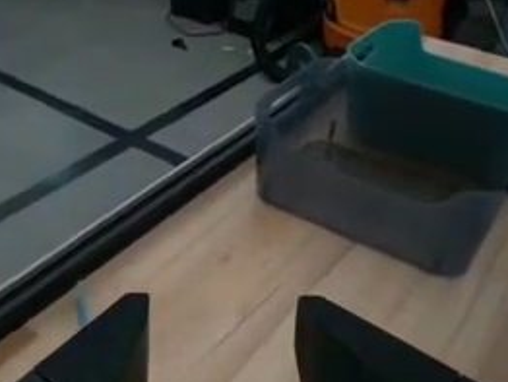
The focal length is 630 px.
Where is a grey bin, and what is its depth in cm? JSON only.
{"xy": [400, 206], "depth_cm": 44.7}
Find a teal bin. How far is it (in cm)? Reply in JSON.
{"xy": [466, 119], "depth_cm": 51.3}
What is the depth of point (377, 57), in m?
0.644
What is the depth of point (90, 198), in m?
1.901
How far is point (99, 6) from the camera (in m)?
3.186
